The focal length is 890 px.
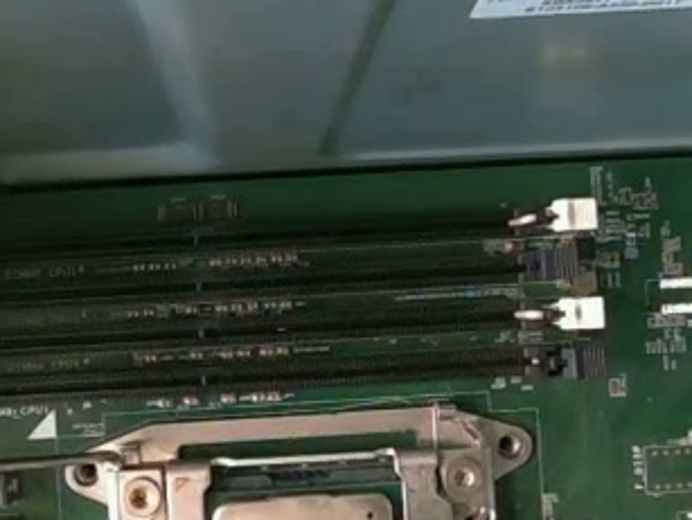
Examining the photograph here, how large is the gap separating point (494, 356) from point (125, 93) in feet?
0.334

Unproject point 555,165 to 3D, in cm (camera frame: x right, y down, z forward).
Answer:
(4.7, -2.1, 20.6)

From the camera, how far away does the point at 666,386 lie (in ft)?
0.678

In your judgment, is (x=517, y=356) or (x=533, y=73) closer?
(x=533, y=73)

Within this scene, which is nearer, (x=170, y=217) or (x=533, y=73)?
(x=533, y=73)

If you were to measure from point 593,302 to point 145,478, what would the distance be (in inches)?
3.96

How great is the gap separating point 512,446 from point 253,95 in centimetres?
10.8

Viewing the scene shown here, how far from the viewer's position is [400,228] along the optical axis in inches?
7.91

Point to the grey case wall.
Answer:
(222,64)

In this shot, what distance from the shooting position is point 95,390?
19.3 cm

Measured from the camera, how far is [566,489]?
203mm

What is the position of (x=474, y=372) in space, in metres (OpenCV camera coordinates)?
(0.028, 0.025, 0.200)

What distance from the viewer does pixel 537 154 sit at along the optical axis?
20.3 cm

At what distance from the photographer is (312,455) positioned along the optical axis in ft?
0.638

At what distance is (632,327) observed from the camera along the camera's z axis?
0.207 metres

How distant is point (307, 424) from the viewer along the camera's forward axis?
0.196 m

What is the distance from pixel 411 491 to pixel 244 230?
6.7 centimetres

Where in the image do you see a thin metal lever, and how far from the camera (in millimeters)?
(1,464), 169 millimeters

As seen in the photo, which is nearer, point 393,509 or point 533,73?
point 533,73
